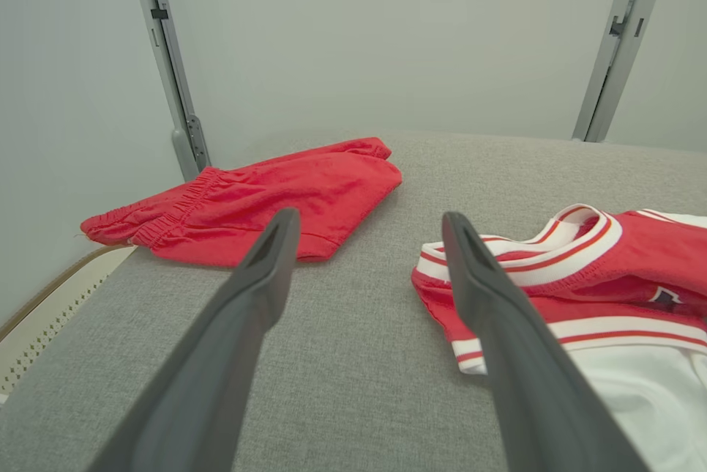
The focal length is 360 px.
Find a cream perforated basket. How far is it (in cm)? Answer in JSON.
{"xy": [25, 334], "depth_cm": 48.8}
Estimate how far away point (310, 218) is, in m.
0.291
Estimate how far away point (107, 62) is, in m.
0.629
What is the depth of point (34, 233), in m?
0.512
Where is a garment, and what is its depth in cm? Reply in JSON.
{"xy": [198, 223], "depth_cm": 30.5}
